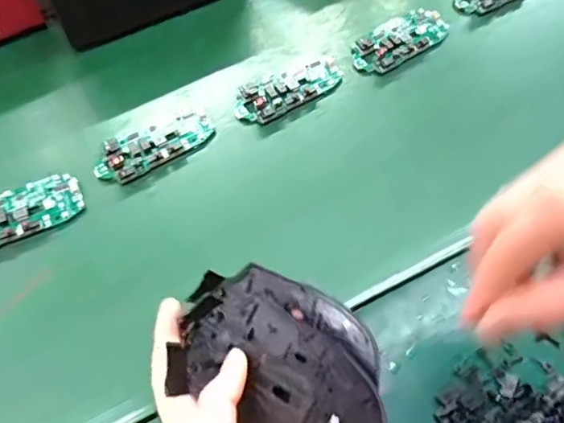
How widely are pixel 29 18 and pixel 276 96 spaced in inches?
9.71

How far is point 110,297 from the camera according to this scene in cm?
41.1

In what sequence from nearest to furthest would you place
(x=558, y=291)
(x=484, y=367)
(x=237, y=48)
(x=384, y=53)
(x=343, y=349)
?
(x=558, y=291) < (x=343, y=349) < (x=484, y=367) < (x=384, y=53) < (x=237, y=48)

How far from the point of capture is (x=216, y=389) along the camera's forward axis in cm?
27.4

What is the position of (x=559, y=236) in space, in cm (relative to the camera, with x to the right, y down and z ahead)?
(11.0, 1.0, 21.3)

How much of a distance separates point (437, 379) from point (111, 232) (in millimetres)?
257

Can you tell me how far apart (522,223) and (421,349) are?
0.137 meters

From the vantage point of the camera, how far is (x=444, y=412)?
0.312 metres

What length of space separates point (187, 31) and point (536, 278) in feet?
1.404

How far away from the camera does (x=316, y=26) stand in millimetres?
494

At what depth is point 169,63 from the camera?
55.3 centimetres

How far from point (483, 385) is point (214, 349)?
0.536ft

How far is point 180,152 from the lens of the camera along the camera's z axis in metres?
0.426

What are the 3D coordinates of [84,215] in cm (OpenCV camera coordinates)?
(-14.9, 0.3, 40.6)

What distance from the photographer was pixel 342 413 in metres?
0.265

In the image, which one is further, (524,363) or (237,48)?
(237,48)

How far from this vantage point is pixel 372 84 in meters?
0.477

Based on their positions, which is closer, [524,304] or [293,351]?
[524,304]

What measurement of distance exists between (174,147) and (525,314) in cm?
28.5

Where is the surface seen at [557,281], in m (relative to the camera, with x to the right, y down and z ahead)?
(0.114, 0.029, 0.222)

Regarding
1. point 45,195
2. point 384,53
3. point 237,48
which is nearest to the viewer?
point 45,195

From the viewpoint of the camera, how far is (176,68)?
0.556m

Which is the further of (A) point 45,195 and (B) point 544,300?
(A) point 45,195
